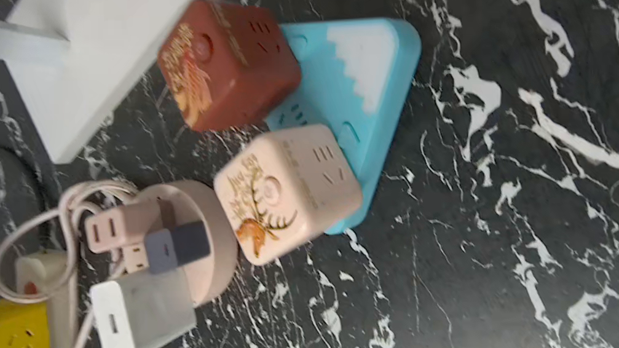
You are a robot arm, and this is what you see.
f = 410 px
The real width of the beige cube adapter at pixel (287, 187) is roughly 3 inches.
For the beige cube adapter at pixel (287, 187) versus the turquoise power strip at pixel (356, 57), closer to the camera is the beige cube adapter.
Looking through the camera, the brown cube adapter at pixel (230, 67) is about 9 inches away.
